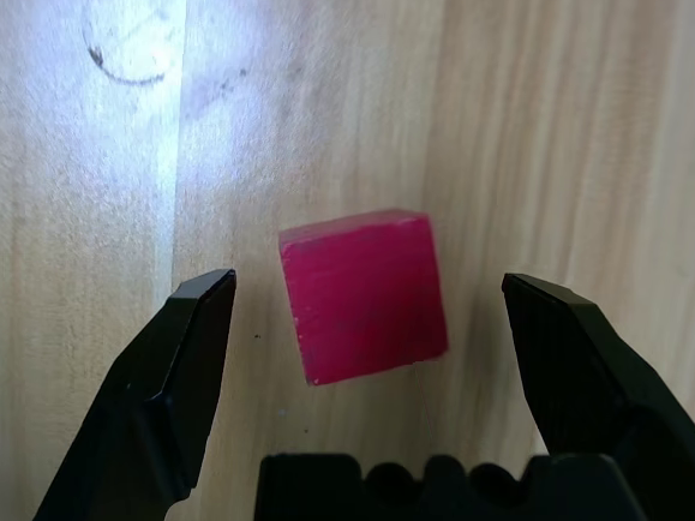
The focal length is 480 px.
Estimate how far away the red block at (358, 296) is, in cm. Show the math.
Real size ≈ 4.0 cm
Edges: (290, 310), (440, 280)
Apparent size = √((440 - 290)² + (310 - 280)²) = 153 px
Distance from the camera = focal length × real size / apparent size = 480 × 4.0 / 153 = 12.5 cm
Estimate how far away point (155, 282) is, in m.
0.156
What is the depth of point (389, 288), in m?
0.123
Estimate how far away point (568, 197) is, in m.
0.165
